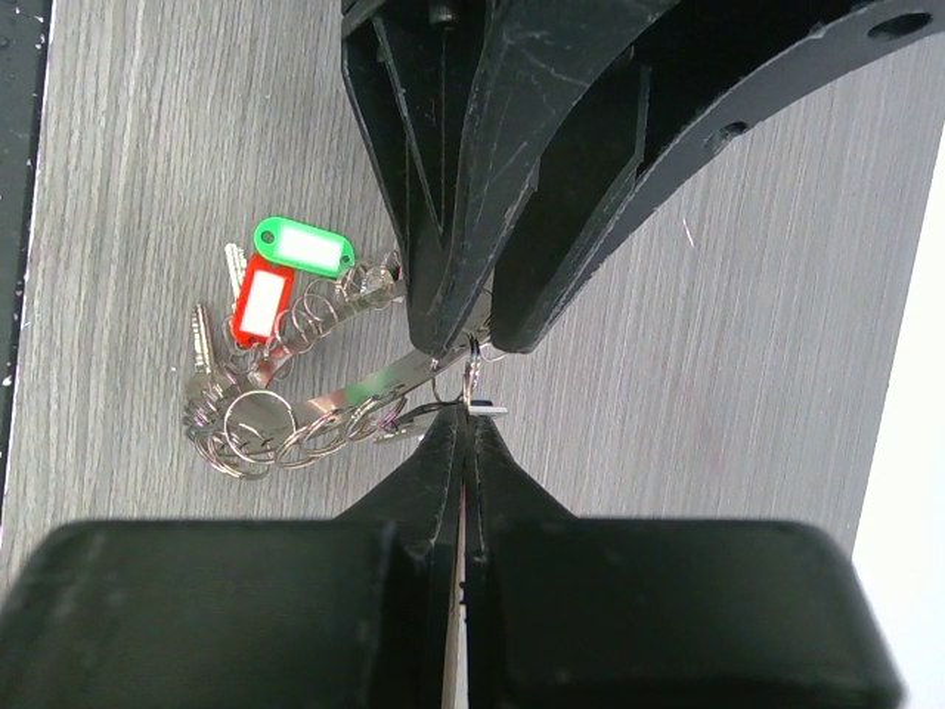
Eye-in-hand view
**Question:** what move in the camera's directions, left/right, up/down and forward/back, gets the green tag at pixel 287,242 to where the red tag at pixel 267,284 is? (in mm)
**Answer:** 10 mm to the left, 19 mm down and 2 mm forward

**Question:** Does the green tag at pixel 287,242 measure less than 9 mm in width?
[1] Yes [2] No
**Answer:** 2

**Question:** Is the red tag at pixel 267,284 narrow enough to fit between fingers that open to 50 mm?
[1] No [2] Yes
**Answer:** 2

